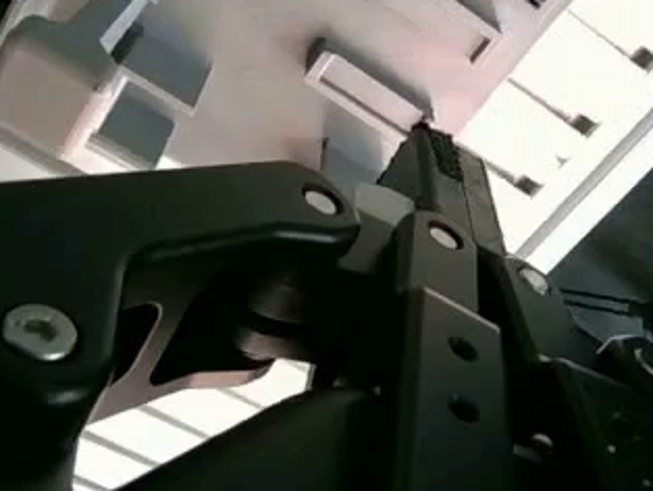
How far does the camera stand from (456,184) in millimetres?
151

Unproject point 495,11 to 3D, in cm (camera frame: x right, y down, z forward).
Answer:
(7.1, -9.8, 33.9)

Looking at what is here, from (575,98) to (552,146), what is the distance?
26 mm

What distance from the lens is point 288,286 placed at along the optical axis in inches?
4.43

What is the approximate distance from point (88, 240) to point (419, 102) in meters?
0.286

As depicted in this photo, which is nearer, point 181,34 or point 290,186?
point 290,186

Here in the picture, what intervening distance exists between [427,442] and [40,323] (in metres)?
0.038

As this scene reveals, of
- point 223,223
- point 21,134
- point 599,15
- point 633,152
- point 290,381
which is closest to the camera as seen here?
point 223,223

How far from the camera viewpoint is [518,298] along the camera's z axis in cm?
12.0

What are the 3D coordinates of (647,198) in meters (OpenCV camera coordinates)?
(0.533, -0.078, 1.333)

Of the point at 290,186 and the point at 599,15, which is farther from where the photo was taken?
the point at 599,15

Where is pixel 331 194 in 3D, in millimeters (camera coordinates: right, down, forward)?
(1, -7, 120)

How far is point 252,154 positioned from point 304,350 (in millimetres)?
277

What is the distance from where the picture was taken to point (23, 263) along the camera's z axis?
3.30 inches

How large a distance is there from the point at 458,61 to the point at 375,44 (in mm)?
37

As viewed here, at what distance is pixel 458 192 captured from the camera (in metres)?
0.148

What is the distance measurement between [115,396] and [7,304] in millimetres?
24

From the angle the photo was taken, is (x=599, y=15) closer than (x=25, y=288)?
No

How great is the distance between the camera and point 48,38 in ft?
0.705

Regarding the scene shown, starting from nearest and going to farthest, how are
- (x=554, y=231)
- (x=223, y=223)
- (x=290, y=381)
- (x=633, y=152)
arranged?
(x=223, y=223)
(x=633, y=152)
(x=554, y=231)
(x=290, y=381)

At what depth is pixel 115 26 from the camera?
244 millimetres

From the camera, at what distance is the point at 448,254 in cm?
11.9

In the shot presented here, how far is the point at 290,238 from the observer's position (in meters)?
0.108
